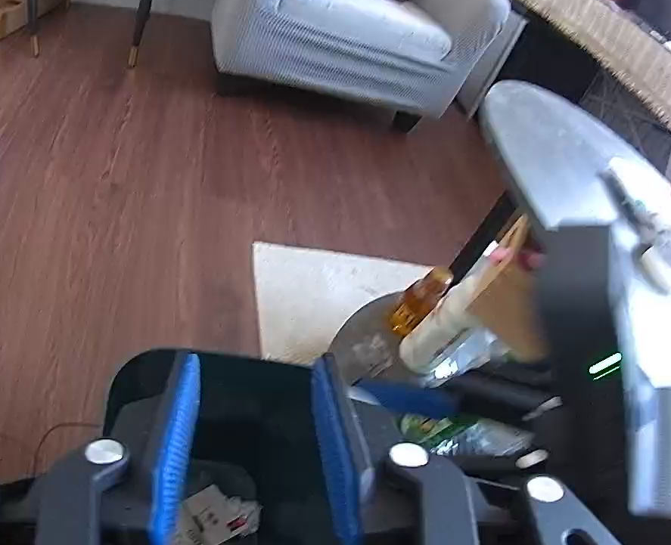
Estimate the camera's range to pixel (444, 215). [inches] A rough figure will do.
Answer: 47 inches
Measure the straight-line distance from pixel (16, 311) to pixel (62, 447). [inches] A rough figure will do.
Answer: 9 inches
What distance is pixel (225, 23) from the camera at? [inches] A rough figure will do.
Answer: 39 inches
Which one is deeper in the image, pixel (62, 447) or pixel (16, 311)?
Answer: Pixel (16, 311)
How far are pixel (444, 215) and pixel (122, 334) from each other? [inches] A rough figure will do.
Answer: 34 inches
